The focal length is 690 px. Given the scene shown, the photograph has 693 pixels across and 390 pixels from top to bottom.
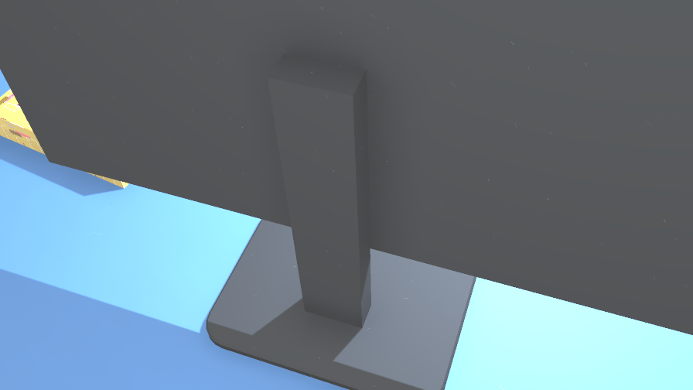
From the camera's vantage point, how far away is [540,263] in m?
0.502

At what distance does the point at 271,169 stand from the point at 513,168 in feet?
0.617

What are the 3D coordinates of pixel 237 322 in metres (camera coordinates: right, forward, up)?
(-0.098, 0.620, -0.114)

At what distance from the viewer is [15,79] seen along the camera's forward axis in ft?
1.844

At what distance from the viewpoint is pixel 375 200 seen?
1.691 ft

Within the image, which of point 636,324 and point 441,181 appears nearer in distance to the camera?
point 441,181

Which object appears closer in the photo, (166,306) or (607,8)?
(607,8)

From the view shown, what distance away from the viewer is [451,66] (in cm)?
40.0

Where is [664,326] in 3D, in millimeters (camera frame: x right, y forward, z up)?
(232, 506, -96)

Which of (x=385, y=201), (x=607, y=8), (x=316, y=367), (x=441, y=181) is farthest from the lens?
(x=316, y=367)

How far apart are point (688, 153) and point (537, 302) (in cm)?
27.5

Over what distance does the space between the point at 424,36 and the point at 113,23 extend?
221mm

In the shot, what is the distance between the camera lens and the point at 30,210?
0.729 m

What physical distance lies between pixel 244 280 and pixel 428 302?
172 mm

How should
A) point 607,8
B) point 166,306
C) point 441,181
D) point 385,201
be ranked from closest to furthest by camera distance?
point 607,8 → point 441,181 → point 385,201 → point 166,306

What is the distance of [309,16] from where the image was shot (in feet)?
1.341

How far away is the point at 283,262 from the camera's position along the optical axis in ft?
2.167

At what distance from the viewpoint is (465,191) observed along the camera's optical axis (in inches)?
18.65

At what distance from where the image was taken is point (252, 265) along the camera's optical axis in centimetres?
66.0

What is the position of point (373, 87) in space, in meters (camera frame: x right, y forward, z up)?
(0.017, 0.433, 0.067)

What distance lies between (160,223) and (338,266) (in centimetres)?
24.6

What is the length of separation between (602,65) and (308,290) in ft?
1.056

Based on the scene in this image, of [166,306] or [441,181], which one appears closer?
[441,181]
